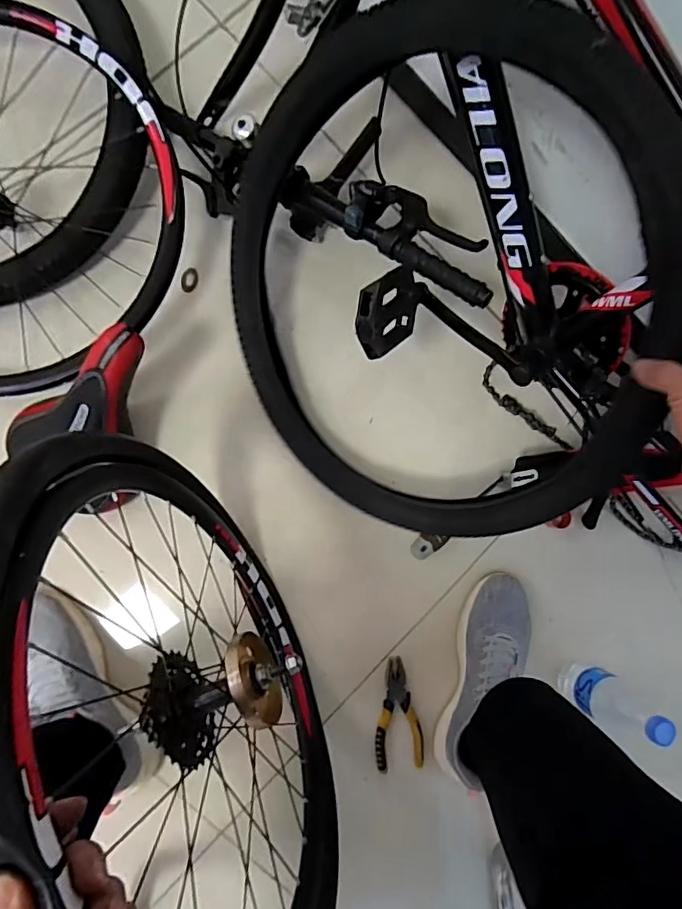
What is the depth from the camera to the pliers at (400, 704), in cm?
75.7
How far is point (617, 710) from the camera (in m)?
0.653
